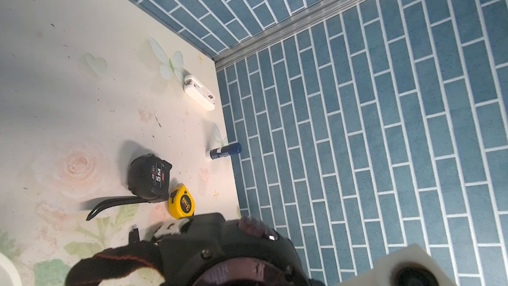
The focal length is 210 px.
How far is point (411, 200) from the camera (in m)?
0.514
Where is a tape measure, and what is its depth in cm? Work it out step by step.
Pixel: (181, 202)
Edges: (168, 205), (192, 197)
Apparent size = sqrt((192 - 168)^2 + (205 - 197)^2) = 25 px
True size: about 4.8 cm
Distance from the camera = focal length * true size / apparent size = 210 * 4.8 / 25 = 40.3 cm
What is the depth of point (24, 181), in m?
0.239
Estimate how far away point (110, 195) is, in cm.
32.3
